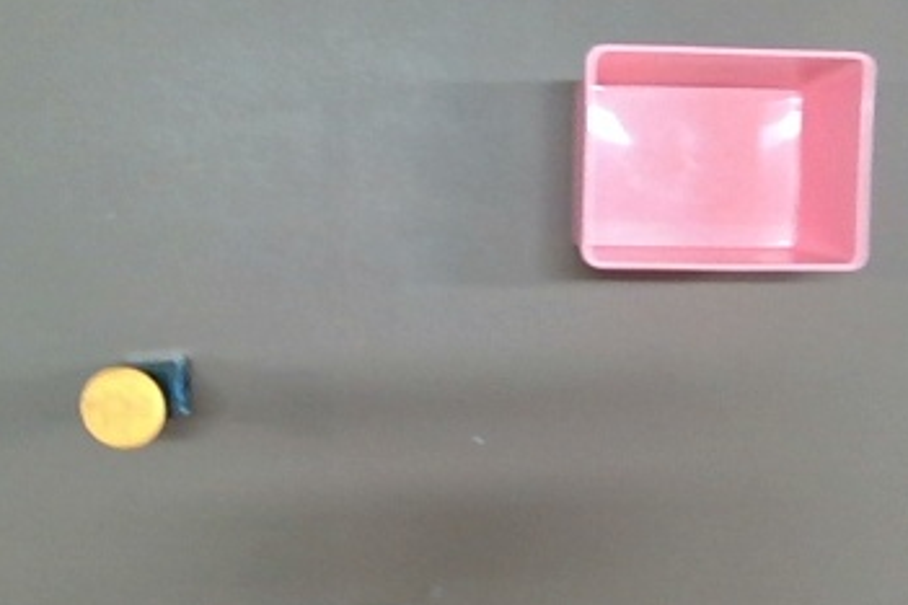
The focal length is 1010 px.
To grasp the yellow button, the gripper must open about 4.1cm.
